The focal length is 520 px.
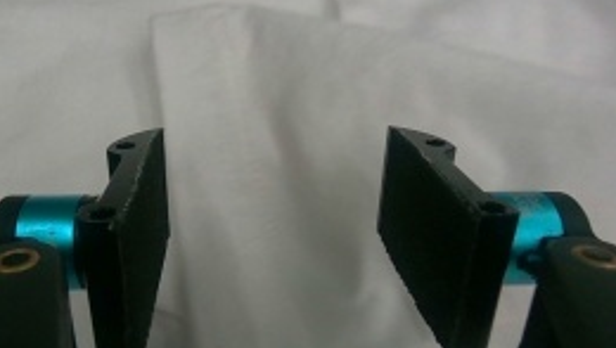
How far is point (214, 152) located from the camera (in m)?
0.136

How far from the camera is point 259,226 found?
126mm

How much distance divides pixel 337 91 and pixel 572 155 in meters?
0.064

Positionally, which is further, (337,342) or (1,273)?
(337,342)

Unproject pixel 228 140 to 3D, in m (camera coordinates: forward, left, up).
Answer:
(0.138, 0.022, 0.009)

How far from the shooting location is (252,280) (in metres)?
0.119

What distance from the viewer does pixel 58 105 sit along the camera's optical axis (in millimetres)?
139

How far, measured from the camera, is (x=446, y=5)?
0.567 feet

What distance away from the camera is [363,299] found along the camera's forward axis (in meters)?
0.119

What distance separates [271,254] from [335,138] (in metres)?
0.038

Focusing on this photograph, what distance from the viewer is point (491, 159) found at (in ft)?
0.470

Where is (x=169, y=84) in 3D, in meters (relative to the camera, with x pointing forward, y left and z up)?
(0.146, 0.040, 0.026)

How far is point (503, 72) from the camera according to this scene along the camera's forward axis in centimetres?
16.0

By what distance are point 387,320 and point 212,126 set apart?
0.221 ft

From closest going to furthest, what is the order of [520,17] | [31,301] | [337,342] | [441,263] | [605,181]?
1. [31,301]
2. [441,263]
3. [337,342]
4. [605,181]
5. [520,17]

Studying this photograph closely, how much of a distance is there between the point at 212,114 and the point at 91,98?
3.5 centimetres

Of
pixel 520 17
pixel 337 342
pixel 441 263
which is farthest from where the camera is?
pixel 520 17

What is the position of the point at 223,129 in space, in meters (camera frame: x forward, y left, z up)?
(0.140, 0.023, 0.012)

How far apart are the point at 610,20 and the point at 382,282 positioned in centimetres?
11.8

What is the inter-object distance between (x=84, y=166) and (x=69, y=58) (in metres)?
0.040

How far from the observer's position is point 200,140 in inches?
5.39

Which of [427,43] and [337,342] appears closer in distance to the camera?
[337,342]
